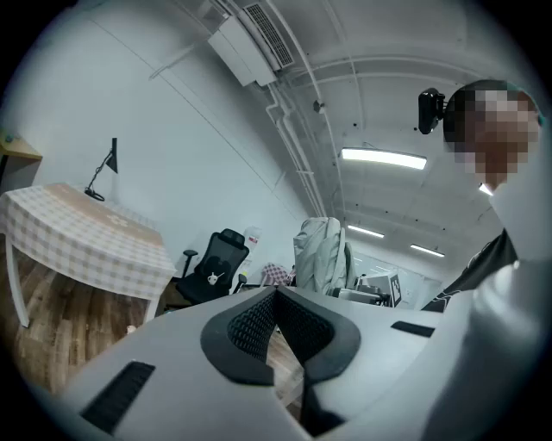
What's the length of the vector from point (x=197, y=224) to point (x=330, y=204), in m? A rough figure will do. 3.72
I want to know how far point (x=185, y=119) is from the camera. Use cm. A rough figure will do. 112
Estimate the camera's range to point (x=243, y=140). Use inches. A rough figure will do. 70
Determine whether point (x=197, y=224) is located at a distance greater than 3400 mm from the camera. nope
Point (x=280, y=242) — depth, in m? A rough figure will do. 3.24
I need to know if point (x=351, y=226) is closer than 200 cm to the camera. nope
